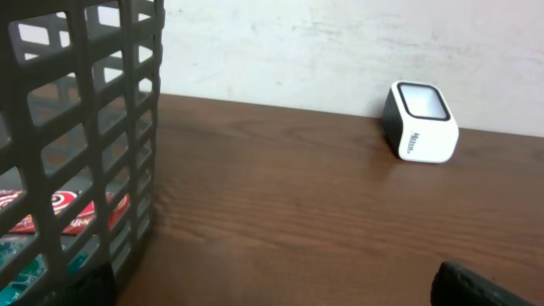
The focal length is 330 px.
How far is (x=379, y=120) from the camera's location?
618mm

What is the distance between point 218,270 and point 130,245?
78 mm

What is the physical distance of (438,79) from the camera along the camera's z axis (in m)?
0.589

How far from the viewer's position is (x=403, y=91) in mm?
521

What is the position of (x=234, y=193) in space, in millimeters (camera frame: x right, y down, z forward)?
(-43, 48, 382)

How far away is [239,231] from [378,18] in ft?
1.378

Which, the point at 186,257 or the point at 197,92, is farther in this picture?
the point at 197,92

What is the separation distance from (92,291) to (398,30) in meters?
0.584

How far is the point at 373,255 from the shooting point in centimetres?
32.4

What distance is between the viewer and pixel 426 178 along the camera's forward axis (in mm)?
459

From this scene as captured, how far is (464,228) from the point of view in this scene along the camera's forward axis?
14.76 inches

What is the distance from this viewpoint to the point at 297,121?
570 mm

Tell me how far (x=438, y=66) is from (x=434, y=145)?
17.8 cm

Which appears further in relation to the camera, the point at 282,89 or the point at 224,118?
the point at 282,89

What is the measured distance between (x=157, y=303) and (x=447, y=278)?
0.765ft

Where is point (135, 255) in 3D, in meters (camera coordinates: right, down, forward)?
(-0.119, 0.089, 0.280)

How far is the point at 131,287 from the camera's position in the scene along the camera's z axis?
26.3cm

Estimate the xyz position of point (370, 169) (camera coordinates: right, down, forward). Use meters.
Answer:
(0.140, 0.024, 0.462)

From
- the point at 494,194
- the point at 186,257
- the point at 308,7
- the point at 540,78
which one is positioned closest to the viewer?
the point at 186,257

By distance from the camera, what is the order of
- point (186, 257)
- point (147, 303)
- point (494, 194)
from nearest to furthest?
point (147, 303), point (186, 257), point (494, 194)

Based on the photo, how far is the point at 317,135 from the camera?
53.4 cm

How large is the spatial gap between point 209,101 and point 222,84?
0.039 m

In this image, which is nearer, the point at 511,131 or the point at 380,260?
the point at 380,260
